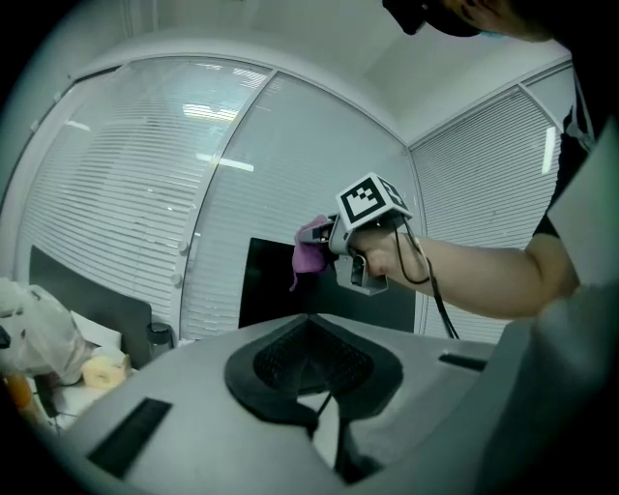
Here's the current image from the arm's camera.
i need the depth for the spot at (248, 148)
Report lengths in inches. 18.6
Give the depth of the spot at (242, 174) relative to the camera. Report lengths in inches. 17.8
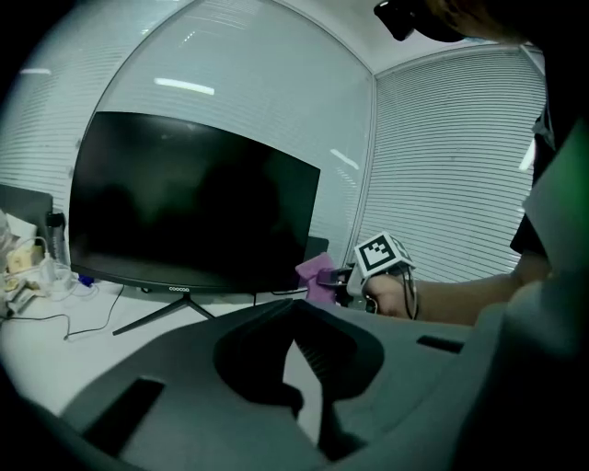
i need the depth for the spot at (312, 207)
Report lengths in inches. 15.4
Give the depth of the spot at (335, 273) relative to the camera. Report lengths in inches. 10.6
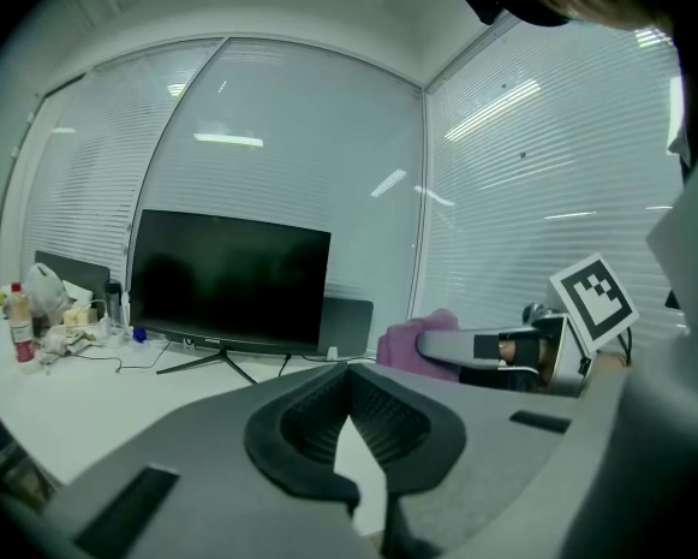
i need the depth for the spot at (478, 285)
Report lengths in inches. 23.1
Give the depth of the spot at (298, 190) relative to the camera. Report lengths in inches. 25.7
